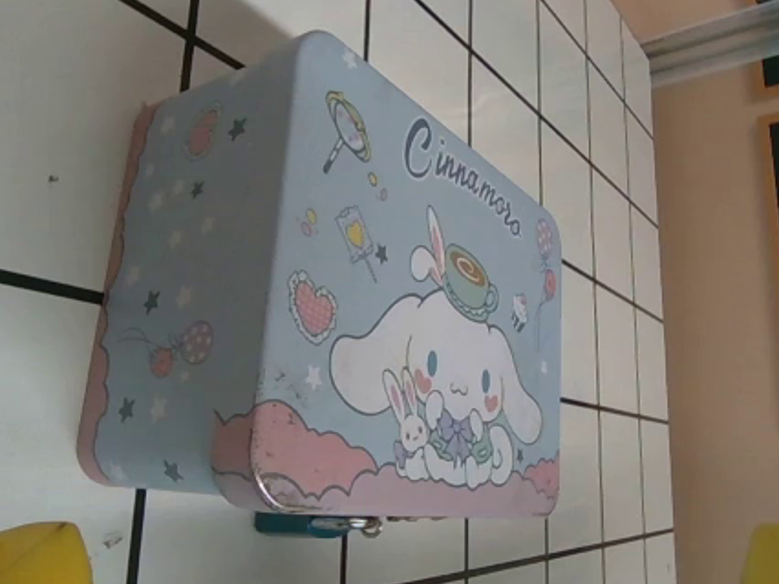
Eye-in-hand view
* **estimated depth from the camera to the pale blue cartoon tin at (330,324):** 189 millimeters
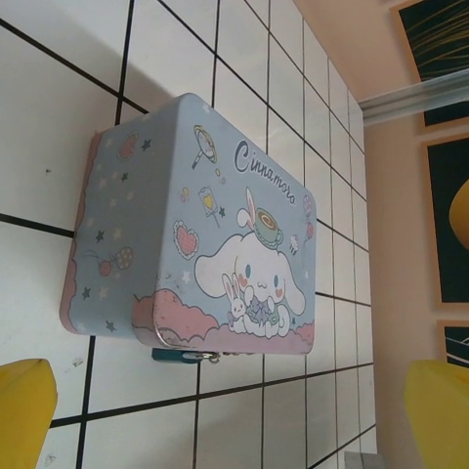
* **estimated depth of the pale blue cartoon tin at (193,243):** 189 millimeters
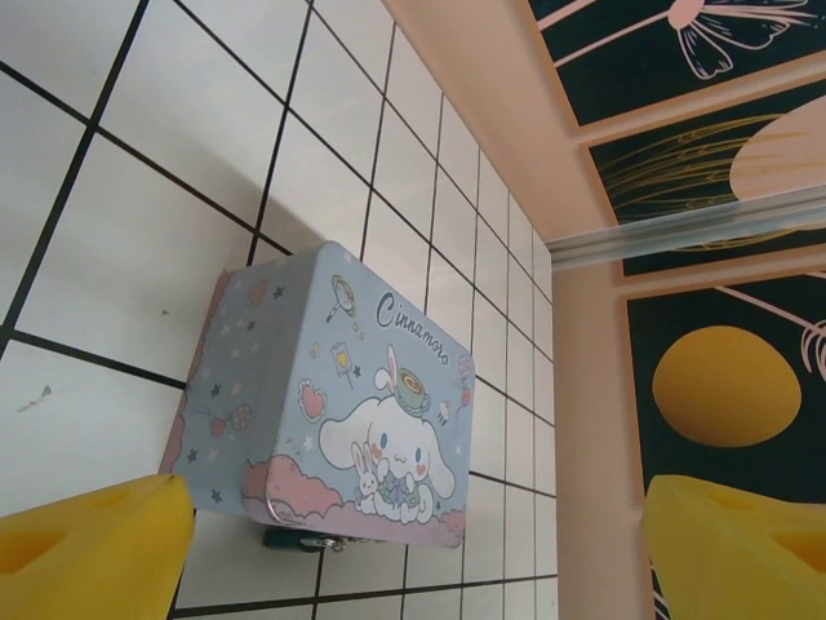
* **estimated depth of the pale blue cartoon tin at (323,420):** 224 millimeters
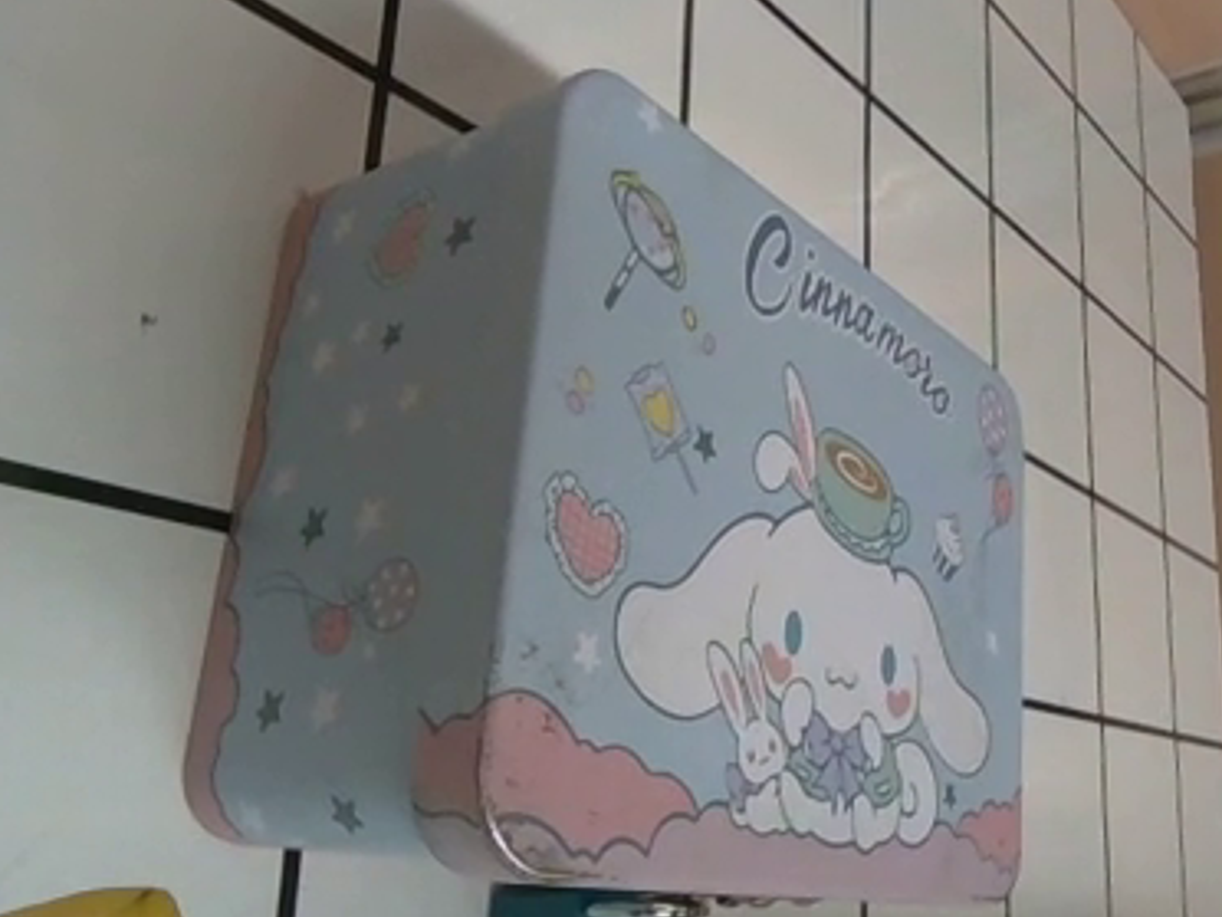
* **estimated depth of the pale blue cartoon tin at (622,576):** 201 millimeters
